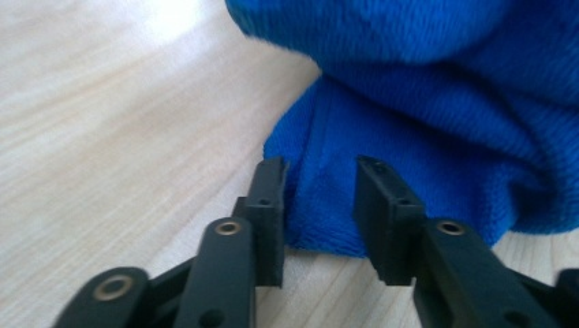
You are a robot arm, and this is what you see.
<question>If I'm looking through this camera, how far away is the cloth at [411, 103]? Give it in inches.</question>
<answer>4.6 inches.</answer>
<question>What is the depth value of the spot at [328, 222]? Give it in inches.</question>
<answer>3.8 inches.</answer>
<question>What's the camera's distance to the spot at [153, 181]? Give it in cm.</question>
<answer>11.9 centimeters.</answer>
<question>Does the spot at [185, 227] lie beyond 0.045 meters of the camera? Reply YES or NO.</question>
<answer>YES.</answer>
